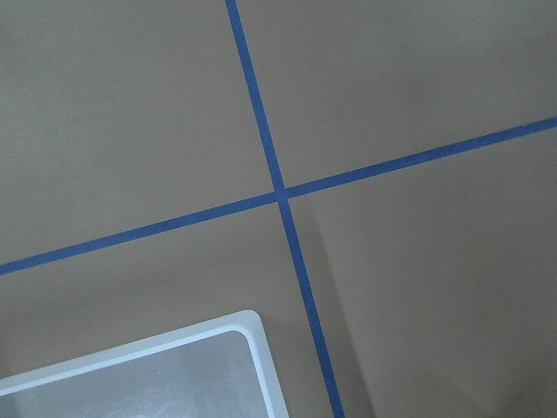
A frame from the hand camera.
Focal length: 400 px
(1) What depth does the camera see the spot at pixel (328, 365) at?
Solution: About 376 mm from the camera.
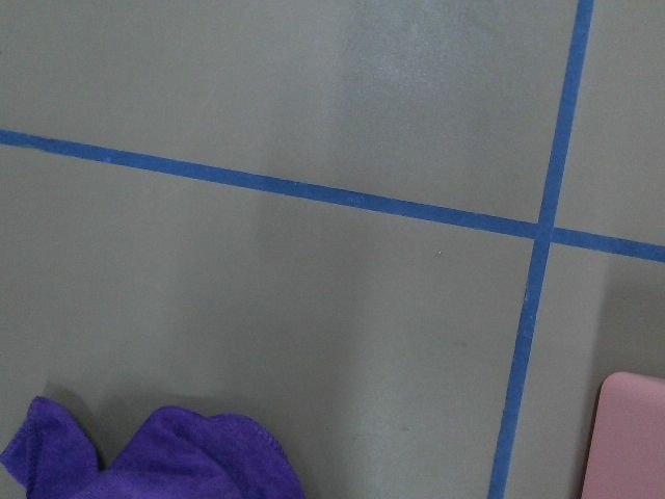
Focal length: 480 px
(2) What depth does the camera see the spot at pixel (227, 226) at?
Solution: About 316 mm from the camera.
